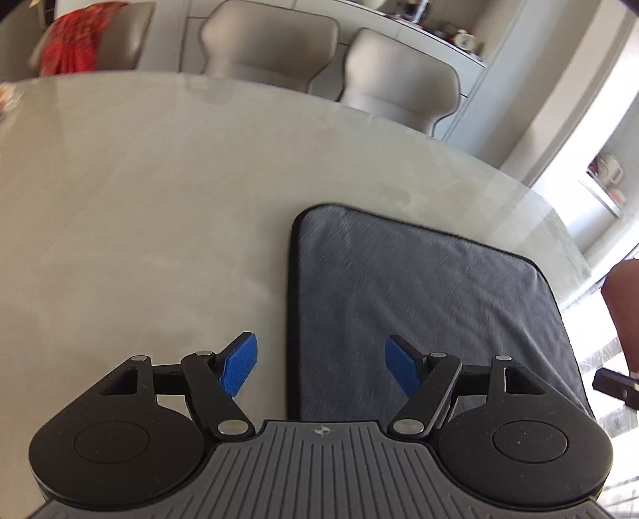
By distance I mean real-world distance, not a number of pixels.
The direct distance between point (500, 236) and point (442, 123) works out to 42.5in.
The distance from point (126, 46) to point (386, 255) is 36.4in.
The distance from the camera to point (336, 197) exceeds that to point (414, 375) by 8.2in.
